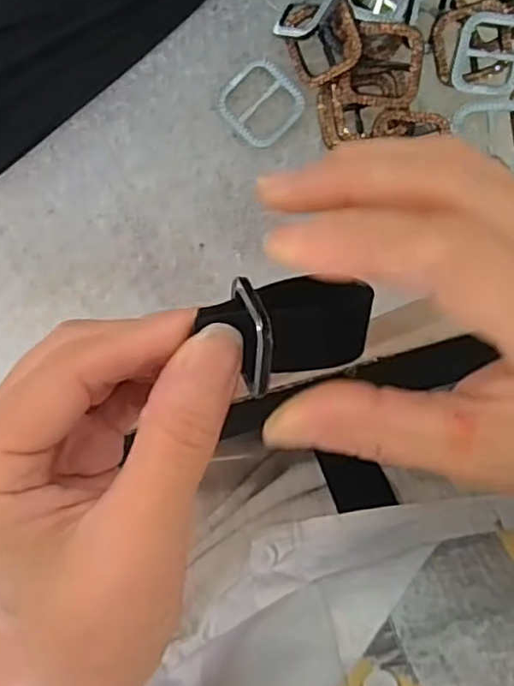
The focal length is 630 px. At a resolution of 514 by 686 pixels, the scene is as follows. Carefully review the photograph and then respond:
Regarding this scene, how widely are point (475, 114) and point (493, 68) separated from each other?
0.062 ft

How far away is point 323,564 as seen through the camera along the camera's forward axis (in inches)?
13.18

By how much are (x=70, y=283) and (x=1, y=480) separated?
103mm

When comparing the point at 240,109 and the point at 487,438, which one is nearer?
the point at 487,438

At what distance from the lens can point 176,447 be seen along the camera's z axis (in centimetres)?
15.7

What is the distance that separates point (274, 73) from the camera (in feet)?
0.729

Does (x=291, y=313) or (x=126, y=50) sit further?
(x=126, y=50)

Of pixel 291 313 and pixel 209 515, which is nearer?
pixel 291 313

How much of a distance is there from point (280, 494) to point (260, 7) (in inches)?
10.36

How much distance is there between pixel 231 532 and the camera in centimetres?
38.0

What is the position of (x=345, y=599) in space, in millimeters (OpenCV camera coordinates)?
(36, 104, 280)

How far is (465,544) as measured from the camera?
29.8cm

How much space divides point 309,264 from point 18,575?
9.9 centimetres

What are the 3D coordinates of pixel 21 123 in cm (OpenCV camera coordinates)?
(-8.6, -8.0, 22.1)

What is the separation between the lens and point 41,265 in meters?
0.237

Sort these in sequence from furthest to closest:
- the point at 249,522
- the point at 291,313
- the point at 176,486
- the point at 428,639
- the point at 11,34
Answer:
the point at 249,522, the point at 428,639, the point at 11,34, the point at 291,313, the point at 176,486

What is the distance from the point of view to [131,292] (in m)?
0.241

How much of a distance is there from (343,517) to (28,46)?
0.271m

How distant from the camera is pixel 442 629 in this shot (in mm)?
265

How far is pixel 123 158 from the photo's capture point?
23.0cm

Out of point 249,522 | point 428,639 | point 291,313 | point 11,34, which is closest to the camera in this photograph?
point 291,313

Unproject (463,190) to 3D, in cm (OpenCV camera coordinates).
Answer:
(4.7, -3.5, 14.1)

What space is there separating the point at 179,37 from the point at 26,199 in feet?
0.275
